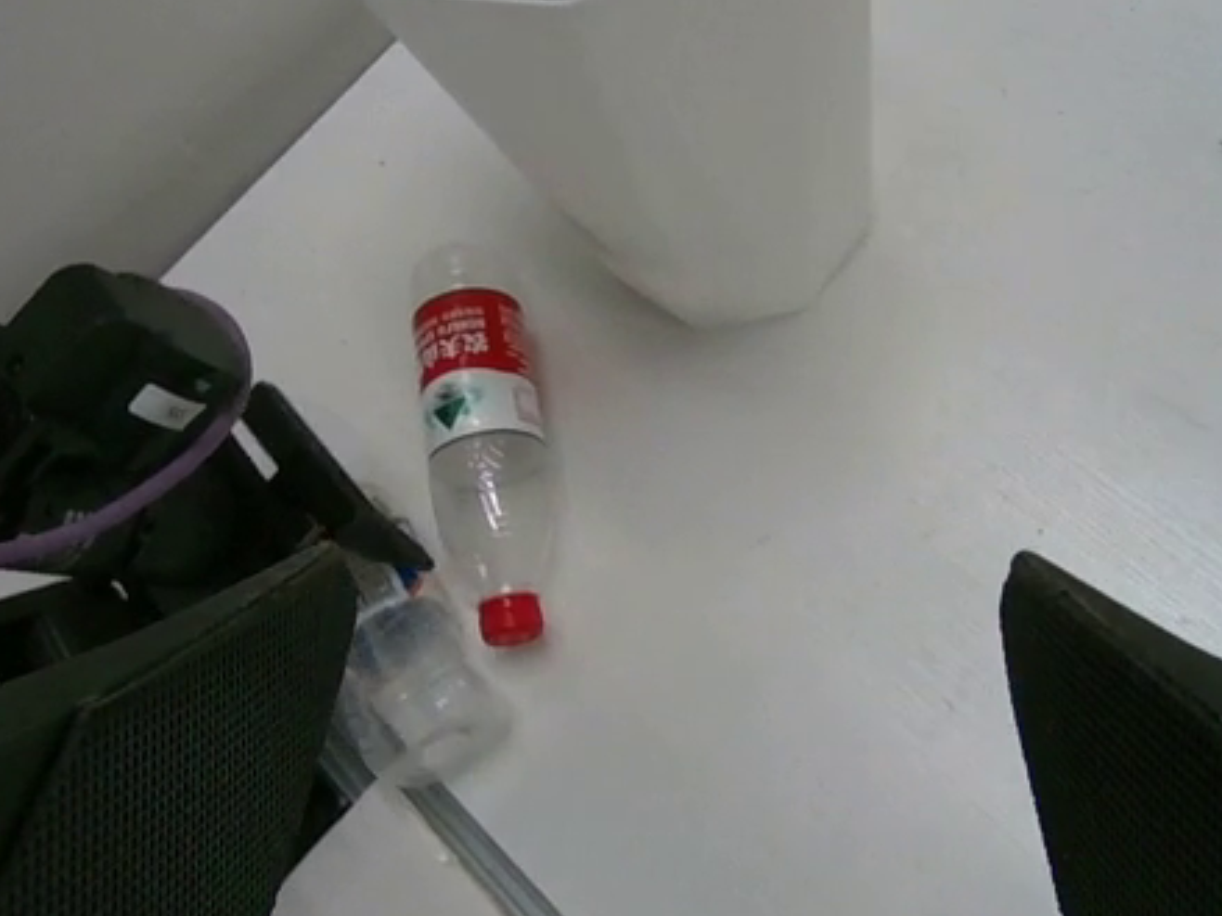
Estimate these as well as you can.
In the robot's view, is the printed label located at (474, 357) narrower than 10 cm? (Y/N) Y
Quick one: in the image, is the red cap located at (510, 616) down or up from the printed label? down
